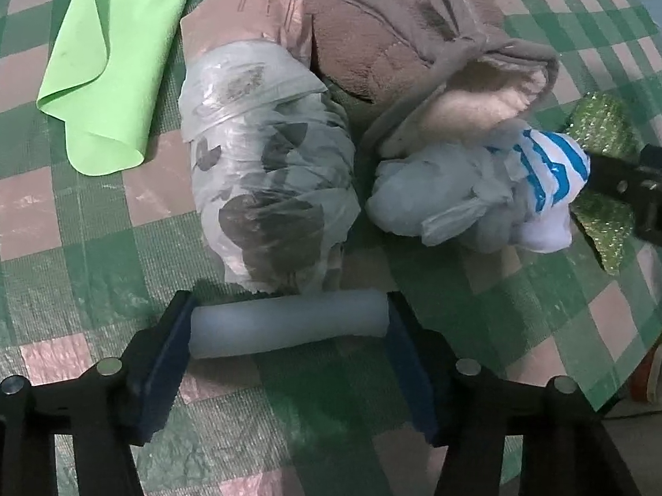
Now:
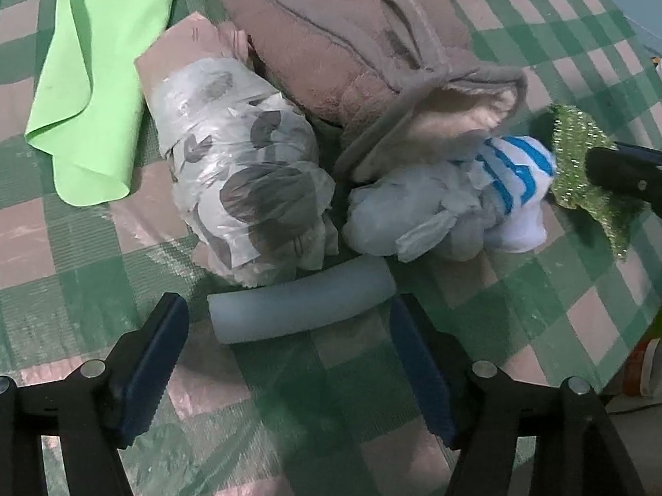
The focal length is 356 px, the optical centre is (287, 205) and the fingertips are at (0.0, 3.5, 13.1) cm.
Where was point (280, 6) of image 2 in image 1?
out of view
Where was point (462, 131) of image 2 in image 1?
[489, 112]
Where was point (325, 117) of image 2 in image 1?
[353, 90]
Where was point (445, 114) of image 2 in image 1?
[473, 93]
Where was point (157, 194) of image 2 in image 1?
[172, 163]
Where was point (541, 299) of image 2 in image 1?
[564, 290]
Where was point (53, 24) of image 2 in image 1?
out of view
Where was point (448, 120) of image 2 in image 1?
[475, 100]
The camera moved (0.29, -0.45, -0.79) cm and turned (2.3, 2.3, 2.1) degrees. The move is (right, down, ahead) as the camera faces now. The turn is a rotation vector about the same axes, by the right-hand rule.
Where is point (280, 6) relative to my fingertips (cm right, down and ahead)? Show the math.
In image 1: out of view, so can't triangulate
Depth by eye: about 14.5 cm
Right of the camera: about -0.3 cm
Down from the camera: about -9.2 cm
Offset = (right, down, depth) - fingertips = (-0.3, -9.2, 14.5) - (0.0, 3.5, 13.1) = (-0.3, -12.7, 1.4) cm
Would the fingertips close on that exact spot? no
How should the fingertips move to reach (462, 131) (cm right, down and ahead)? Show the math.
In image 1: (489, 112)
Lens distortion: too large to triangulate
Depth by eye: about 14.4 cm
Right of the camera: about 7.9 cm
Down from the camera: about -3.3 cm
Offset = (right, down, depth) - fingertips = (7.9, -3.3, 14.4) - (0.0, 3.5, 13.1) = (7.9, -6.8, 1.3) cm
Would the fingertips close on that exact spot? no
